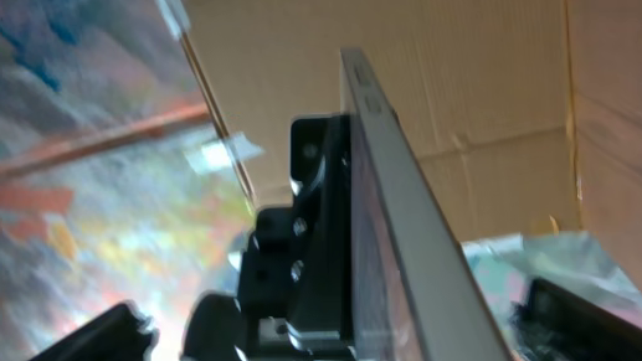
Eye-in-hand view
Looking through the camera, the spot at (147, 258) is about ninety-two centimetres away.
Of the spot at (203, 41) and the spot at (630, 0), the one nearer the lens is the spot at (630, 0).
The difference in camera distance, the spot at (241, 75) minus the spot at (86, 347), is sixty-three centimetres.
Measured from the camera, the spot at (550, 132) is sixty-eight centimetres away.
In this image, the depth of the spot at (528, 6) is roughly sixty centimetres.
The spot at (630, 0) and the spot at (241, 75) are fifty-five centimetres apart.
